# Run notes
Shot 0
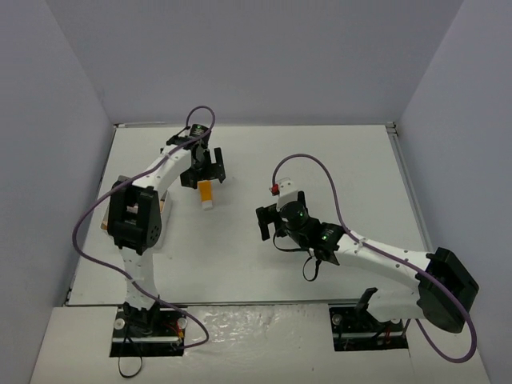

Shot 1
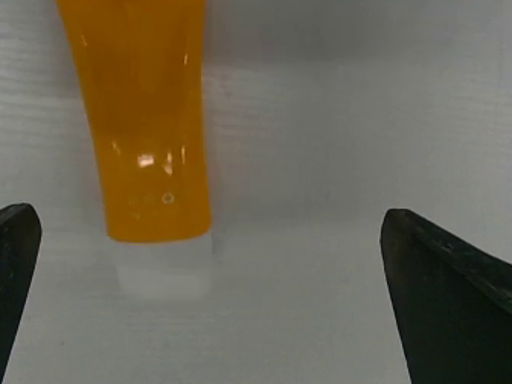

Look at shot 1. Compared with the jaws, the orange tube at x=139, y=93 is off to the left.
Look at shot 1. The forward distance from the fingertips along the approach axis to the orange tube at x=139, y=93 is 1.7 in.
